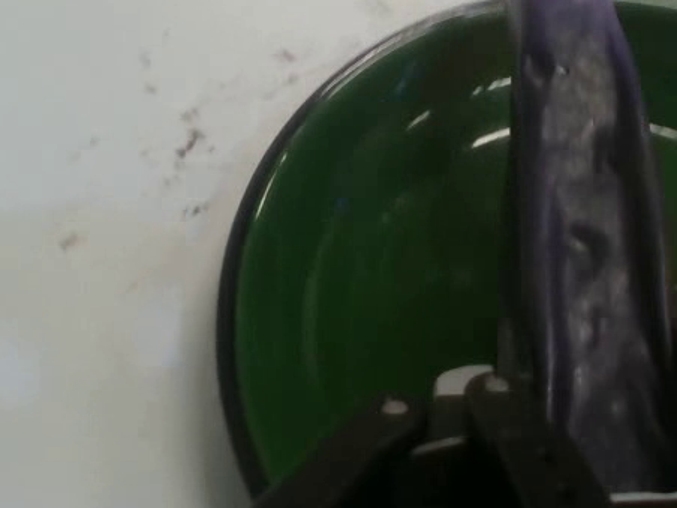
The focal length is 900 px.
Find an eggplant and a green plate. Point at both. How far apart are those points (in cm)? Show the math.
Eggplant: at (586, 276), depth ≈ 16.9 cm
Green plate: at (360, 286), depth ≈ 26.7 cm
Difference across the image ≈ 5.1 cm
Depth difference = 26.7 - 16.9 = 9.8 cm
Straight-line distance = sqrt(difference across the image^2 + depth difference^2) = sqrt(5.1^2 + 9.8^2) = 11.0 cm
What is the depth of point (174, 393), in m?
0.25
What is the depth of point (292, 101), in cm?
31.0
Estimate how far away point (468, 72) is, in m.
0.30
